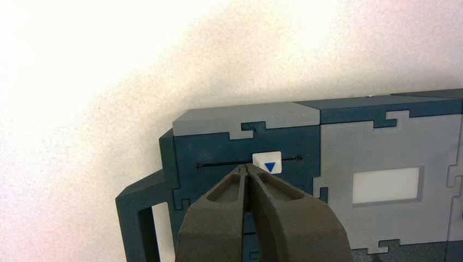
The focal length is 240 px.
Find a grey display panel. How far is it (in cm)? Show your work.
Position in the image: (385, 185)
Endpoints: (314, 181), (446, 182)
Span in pixels = √((446 - 314)² + (182 - 181)²) = 132 px
Physical span ≈ 9.8 cm
Depth = focal length · physical span / span in pixels = 240 · 9.8 / 132 = 17.8 cm
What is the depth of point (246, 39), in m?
0.228
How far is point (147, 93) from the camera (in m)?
0.236
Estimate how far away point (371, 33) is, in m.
0.230
